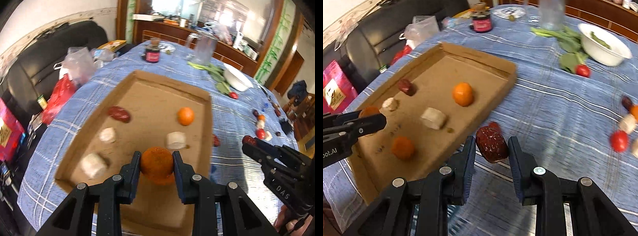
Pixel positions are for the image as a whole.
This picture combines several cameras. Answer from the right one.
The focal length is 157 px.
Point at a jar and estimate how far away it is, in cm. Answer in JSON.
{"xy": [482, 21], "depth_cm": 41.0}
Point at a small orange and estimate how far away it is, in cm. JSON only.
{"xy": [462, 94], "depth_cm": 23.0}
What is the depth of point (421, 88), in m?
0.292
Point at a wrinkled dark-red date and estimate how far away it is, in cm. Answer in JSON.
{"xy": [491, 144], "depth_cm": 11.5}
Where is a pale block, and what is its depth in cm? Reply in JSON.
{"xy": [433, 118], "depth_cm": 20.8}
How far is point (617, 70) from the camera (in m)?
0.280
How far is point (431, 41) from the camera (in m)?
0.415
